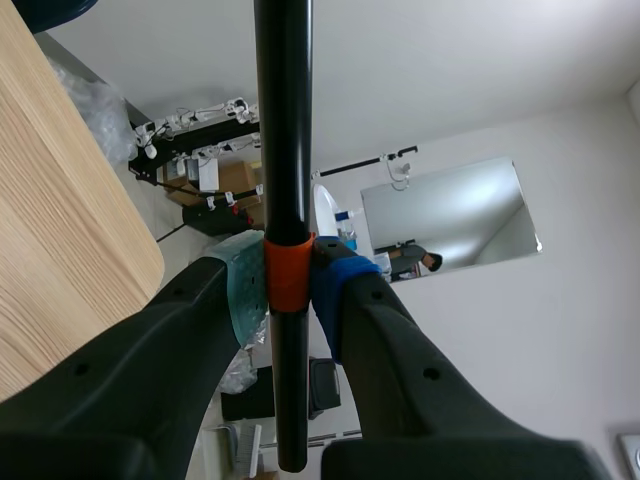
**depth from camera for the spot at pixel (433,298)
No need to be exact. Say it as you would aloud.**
two hundred twenty-three centimetres

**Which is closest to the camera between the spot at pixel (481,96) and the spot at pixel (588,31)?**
the spot at pixel (588,31)

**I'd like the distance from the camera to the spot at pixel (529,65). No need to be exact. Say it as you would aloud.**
one hundred seventy-nine centimetres

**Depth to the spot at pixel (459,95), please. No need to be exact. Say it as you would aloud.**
one hundred ninety-four centimetres

